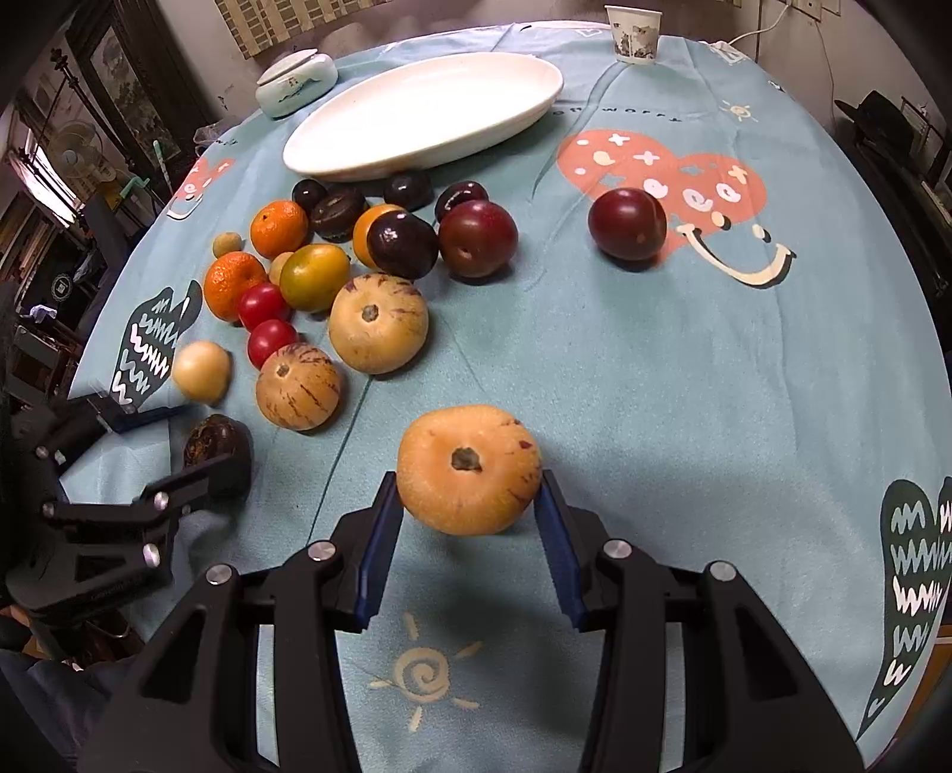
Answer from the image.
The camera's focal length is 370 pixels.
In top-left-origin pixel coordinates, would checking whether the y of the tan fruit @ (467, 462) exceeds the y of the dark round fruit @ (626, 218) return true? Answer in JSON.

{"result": "yes"}

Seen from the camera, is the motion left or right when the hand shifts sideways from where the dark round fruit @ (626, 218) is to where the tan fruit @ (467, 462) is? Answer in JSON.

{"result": "left"}

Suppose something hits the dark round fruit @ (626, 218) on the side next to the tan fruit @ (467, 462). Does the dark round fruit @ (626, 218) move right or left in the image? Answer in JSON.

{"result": "right"}

